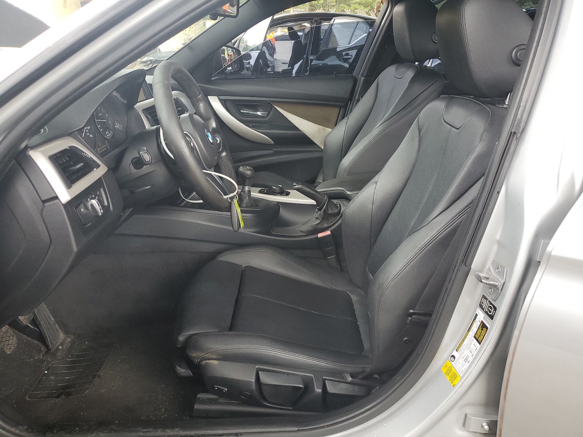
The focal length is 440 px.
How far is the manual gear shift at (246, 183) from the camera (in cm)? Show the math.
Endpoints: (246, 165), (246, 207)
Physical size ≈ 13.7 cm
Size in pixels = 207 - 165 = 42 px
Distance = focal length · physical size / size in pixels = 440 · 13.7 / 42 = 143.5 cm
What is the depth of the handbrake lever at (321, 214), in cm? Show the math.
Endpoints: (309, 185), (284, 235)
Physical size ≈ 18.0 cm
Size in pixels = √((309 - 284)² + (235 - 185)²) = 56 px
Distance = focal length · physical size / size in pixels = 440 · 18.0 / 56 = 141.4 cm
